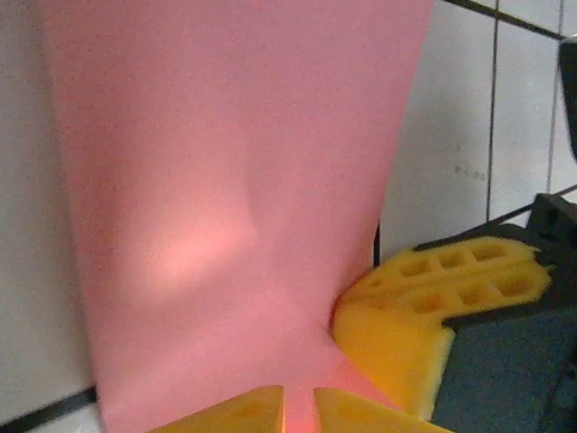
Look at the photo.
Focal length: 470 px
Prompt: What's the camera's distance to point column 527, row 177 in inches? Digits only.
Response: 10.9

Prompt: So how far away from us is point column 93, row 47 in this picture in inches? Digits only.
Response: 3.6

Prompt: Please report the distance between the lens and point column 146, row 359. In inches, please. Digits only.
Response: 4.1

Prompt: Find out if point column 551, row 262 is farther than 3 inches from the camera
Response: yep

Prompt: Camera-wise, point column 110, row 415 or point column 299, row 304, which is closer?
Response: point column 110, row 415

